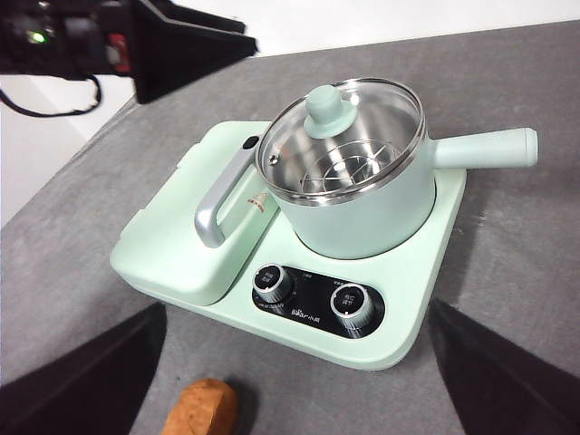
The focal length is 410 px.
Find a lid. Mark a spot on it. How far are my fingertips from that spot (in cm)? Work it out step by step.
Where the fingertips would meet: at (300, 314), depth ≈ 12.3 cm
Lid: at (337, 145), depth ≈ 36.6 cm
Ahead = object depth − fingertip depth = 36.6 − 12.3 = 24.3 cm
Right of the fingertips ≈ 3.5 cm
Down from the fingertips ≈ -9.3 cm
Straight-line distance = √(ahead² + right² + down²) = √(24.3² + 3.5² + (-9.3)²) = 26.3 cm
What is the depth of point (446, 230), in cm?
37.6
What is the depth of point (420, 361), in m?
0.359
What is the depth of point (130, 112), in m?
0.950
